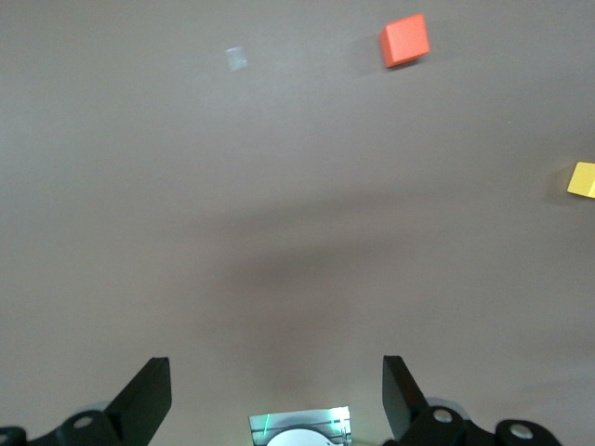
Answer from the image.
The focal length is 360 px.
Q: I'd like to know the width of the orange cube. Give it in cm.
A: 6.5 cm
